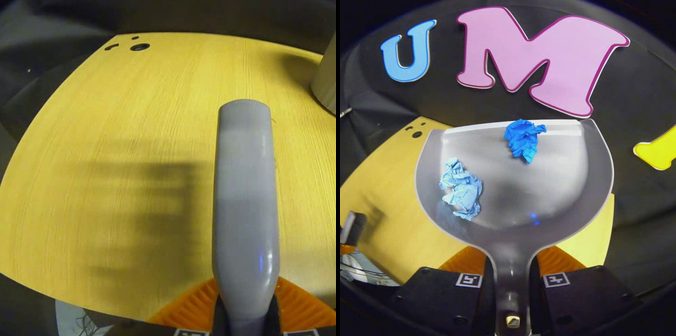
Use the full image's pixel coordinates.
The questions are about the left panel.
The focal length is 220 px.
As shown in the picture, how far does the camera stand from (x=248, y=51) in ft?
1.545

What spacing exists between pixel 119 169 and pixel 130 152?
3.4 centimetres

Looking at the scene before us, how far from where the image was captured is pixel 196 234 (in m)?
0.246

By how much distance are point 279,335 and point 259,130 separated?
0.421 feet

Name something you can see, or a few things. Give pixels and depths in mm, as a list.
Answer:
- broom [245,196]: 107 mm
- table [119,168]: 309 mm

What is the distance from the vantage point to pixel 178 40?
0.523 m

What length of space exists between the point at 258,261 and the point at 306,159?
26.6cm

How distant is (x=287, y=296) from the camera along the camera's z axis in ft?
0.286

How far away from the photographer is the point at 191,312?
0.089m

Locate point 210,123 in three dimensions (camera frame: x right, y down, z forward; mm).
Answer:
(65, -82, 336)

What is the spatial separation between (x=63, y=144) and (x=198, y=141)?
234 millimetres

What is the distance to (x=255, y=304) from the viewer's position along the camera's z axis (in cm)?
8.2

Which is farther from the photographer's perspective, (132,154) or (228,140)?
(132,154)

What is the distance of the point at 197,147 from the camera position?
1.026 feet

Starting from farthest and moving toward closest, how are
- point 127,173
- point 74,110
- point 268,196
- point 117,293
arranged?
point 74,110 → point 127,173 → point 117,293 → point 268,196

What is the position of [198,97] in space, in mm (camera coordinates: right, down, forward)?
(49, -147, 374)

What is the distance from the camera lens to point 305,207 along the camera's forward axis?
0.244 m

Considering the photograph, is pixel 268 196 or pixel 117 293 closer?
pixel 268 196
